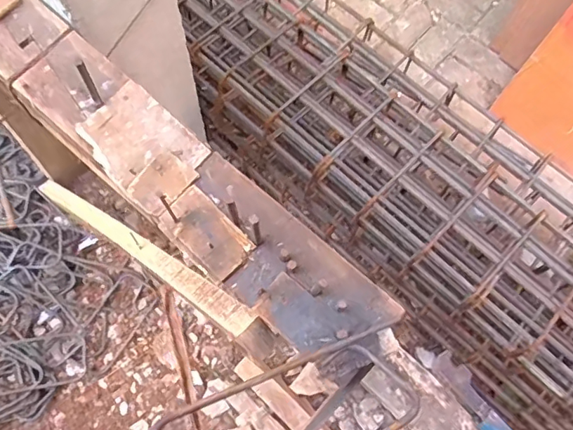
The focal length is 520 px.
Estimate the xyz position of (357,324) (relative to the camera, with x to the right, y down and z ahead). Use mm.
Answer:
(84, 129, 608)

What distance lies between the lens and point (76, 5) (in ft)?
2.41

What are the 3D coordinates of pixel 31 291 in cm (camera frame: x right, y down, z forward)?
(-66.8, 20.0, 135.4)

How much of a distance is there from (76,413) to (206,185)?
90.6 centimetres

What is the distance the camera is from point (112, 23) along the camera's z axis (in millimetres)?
809

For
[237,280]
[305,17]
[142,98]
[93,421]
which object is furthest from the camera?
[305,17]

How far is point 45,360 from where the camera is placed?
4.322 ft

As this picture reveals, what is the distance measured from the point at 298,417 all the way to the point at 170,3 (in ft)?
3.21

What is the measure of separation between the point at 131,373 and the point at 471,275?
867 mm

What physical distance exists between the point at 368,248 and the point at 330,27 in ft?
2.41

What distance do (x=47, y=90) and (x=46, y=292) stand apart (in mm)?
800

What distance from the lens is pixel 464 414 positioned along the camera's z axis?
1.27 metres

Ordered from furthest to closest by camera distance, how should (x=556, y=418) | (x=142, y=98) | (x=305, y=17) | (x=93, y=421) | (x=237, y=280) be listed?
(x=305, y=17) > (x=93, y=421) > (x=556, y=418) > (x=142, y=98) > (x=237, y=280)

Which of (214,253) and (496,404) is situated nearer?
(214,253)

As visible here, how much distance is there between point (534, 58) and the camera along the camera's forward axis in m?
1.48

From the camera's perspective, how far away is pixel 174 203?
0.64 m

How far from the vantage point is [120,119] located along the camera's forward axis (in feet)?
2.23

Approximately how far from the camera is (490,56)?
1.86m

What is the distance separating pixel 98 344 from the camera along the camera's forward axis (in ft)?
4.44

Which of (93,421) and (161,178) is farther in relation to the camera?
(93,421)

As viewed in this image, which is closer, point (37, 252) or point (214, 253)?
point (214, 253)

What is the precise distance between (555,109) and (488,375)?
0.86m

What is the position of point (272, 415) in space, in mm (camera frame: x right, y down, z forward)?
(-34, 495, 1274)
